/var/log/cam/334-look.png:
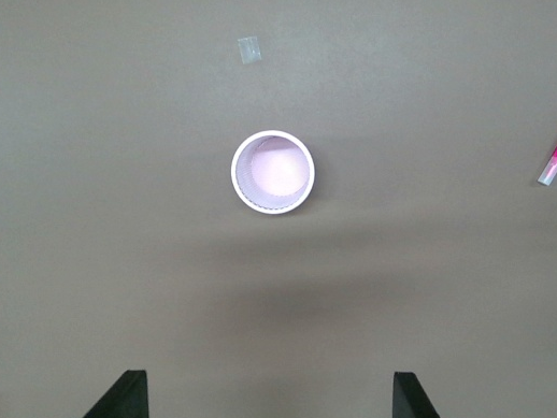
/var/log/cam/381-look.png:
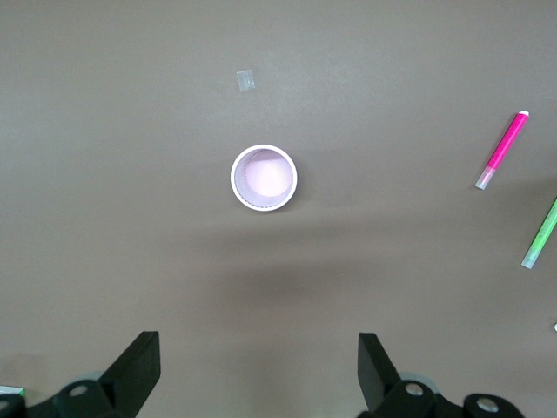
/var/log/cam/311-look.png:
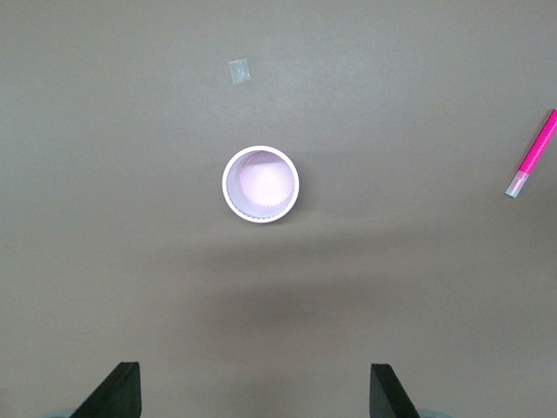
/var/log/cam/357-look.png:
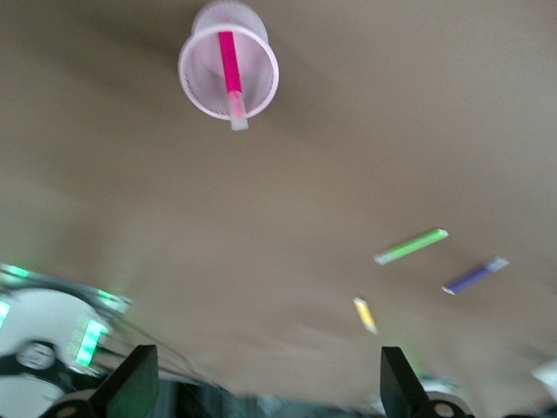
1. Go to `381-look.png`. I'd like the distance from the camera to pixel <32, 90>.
0.542 metres
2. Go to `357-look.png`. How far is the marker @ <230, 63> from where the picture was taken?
0.382 metres
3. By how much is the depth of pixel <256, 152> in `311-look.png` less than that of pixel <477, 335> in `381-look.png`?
0.081 metres
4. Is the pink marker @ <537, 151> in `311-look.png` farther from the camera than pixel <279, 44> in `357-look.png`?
yes
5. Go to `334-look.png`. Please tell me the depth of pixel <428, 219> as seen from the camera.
0.543 metres
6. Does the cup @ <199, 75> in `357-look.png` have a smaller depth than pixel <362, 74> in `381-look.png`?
yes
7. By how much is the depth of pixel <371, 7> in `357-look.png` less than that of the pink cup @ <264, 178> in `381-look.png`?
0.140 metres
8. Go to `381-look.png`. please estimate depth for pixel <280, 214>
0.565 metres
